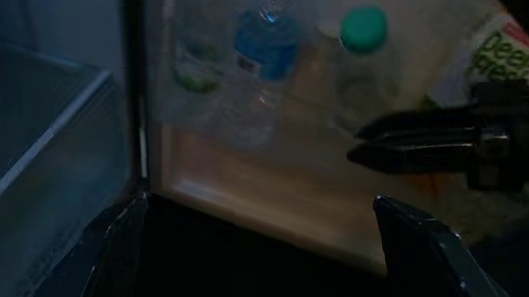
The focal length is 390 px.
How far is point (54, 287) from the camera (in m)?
0.07
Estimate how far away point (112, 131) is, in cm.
57.1
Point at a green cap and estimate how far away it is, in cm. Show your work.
Pixel: (363, 33)
Opposite edges: (342, 30), (387, 30)
Span in pixels = 387 - 342 = 45 px
Actual span ≈ 3.0 cm
Distance from the camera = focal length · actual span / span in pixels = 390 · 3.0 / 45 = 26.0 cm
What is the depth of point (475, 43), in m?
0.32
